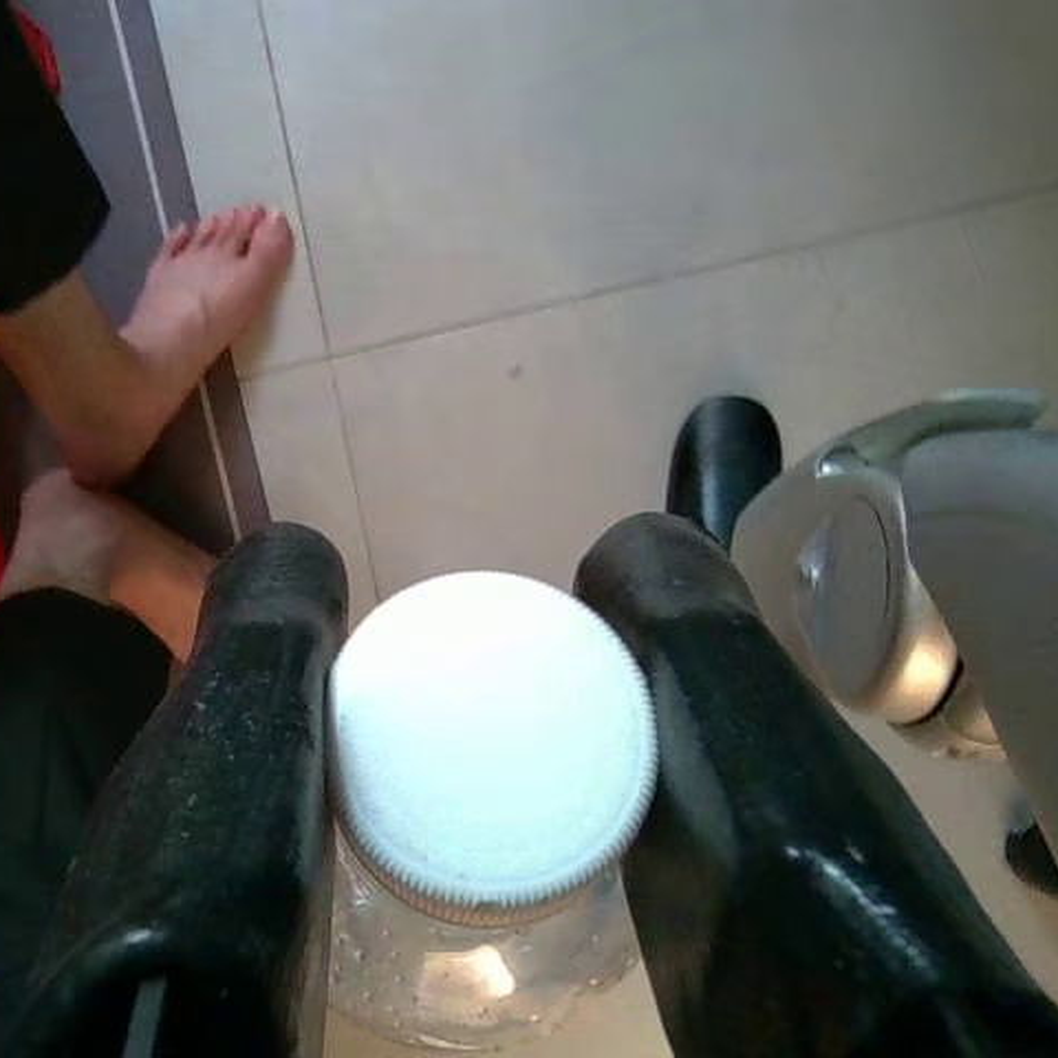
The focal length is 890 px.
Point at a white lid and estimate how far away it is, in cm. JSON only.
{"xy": [492, 710], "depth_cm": 7.3}
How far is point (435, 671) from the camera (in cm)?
7.5
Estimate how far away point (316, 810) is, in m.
0.06
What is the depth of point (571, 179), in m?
0.61
